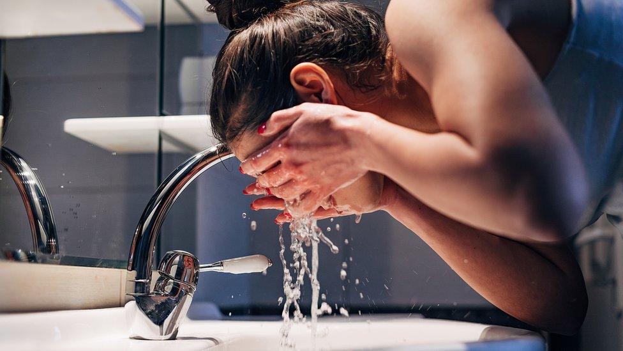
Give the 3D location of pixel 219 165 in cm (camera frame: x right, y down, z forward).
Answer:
(-17, -2, 112)

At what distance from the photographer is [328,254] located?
3.61 feet

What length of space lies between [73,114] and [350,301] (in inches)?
23.3

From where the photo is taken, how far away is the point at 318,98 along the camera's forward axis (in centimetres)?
57

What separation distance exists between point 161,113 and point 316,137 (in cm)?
63

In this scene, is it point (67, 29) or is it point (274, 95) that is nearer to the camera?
point (274, 95)

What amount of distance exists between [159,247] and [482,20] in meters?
0.87

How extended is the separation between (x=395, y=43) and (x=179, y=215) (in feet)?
2.44

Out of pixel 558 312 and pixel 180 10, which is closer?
pixel 558 312

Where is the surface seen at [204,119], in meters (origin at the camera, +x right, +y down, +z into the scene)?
(-0.18, -0.09, 1.02)

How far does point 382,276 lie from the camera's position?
108 centimetres

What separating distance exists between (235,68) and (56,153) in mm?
227

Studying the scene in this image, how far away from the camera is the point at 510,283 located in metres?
0.62

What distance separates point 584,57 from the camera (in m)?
0.40

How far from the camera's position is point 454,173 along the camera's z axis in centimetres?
41

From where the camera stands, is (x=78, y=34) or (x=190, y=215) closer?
(x=78, y=34)

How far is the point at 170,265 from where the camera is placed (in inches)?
27.4

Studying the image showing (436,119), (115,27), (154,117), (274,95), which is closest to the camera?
(436,119)

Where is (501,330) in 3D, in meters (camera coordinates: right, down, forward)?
(0.20, 0.16, 0.63)

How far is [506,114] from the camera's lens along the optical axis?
1.23ft

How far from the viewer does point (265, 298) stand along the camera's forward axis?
1.10 m

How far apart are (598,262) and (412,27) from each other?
0.21m

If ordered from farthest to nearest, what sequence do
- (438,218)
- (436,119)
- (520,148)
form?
(438,218) > (436,119) > (520,148)
